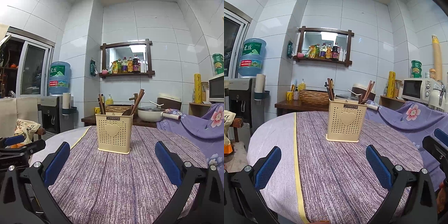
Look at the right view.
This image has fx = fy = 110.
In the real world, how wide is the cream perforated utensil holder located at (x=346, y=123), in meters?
0.133 meters.
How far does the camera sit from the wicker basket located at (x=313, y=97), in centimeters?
98.5 centimeters.
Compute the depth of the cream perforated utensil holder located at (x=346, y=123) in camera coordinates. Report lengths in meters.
0.383 meters.
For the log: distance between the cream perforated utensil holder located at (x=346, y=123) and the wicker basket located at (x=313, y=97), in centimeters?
66.0 centimeters.
